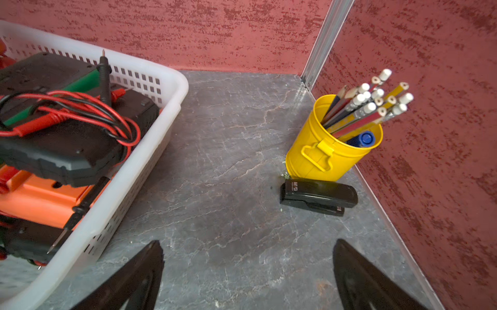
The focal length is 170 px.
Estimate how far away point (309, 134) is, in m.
0.236
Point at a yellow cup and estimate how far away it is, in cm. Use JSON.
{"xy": [320, 157], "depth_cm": 23.1}
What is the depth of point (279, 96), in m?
0.428
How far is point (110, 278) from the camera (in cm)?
6.9
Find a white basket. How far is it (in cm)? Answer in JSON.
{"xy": [159, 82], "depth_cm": 25.0}
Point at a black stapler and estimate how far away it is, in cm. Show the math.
Pixel: (325, 197)
Endpoints: (316, 212), (321, 180)
Span in the image = √((321 - 316)² + (212 - 180)²) = 32 px
Physical span ≈ 4.7 cm
Depth = focal length · physical span / span in the image = 170 · 4.7 / 32 = 25.0 cm
